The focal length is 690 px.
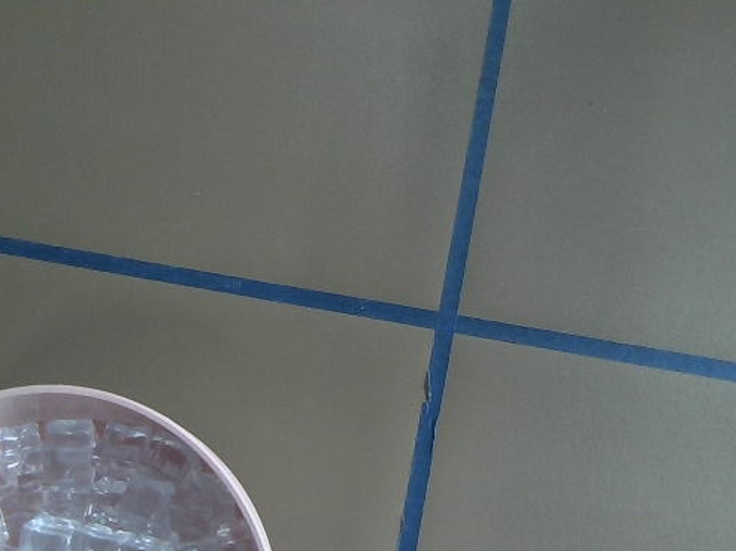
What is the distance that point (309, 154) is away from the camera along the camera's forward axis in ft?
1.310

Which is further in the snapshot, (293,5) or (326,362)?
(293,5)

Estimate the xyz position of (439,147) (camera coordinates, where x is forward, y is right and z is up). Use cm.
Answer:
(39.6, 4.0, 7.2)

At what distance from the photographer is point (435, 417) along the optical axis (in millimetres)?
371

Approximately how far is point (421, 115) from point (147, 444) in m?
0.232

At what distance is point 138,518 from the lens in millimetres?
319

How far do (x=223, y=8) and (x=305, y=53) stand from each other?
0.192 feet

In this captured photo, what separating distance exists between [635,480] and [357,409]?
14.9 cm

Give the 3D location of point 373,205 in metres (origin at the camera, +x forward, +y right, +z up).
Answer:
(0.392, 0.003, 0.040)

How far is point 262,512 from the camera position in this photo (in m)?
0.366

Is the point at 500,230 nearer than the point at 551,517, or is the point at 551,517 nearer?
the point at 551,517

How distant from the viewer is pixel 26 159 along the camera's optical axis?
1.340 feet

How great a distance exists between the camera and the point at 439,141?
1.300 ft

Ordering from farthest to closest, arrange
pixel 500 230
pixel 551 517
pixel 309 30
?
pixel 309 30, pixel 500 230, pixel 551 517

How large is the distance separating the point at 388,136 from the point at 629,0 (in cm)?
15.6

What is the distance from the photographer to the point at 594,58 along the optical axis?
1.309 ft

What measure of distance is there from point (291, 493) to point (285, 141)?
0.199 meters

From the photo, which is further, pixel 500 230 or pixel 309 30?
pixel 309 30

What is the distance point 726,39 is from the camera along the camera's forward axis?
397mm

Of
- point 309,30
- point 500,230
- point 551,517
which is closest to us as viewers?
point 551,517

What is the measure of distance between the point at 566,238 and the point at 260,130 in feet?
0.603

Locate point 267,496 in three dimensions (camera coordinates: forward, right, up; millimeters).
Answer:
(368, -54, -120)

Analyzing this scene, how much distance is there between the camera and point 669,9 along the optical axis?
401 mm
